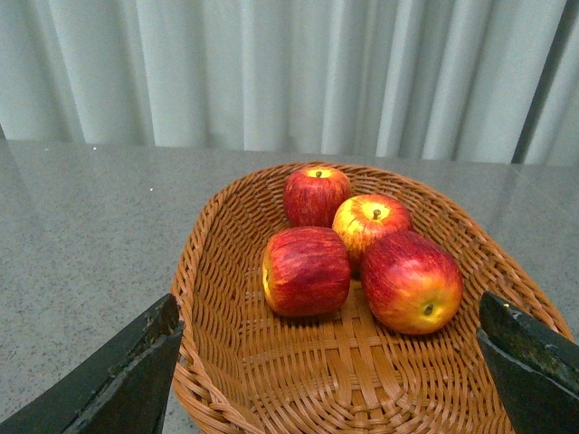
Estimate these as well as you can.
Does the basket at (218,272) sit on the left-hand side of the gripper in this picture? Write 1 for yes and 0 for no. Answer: 1
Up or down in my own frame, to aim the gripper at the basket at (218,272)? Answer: Down.
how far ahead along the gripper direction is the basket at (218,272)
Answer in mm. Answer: Roughly 152 millimetres.
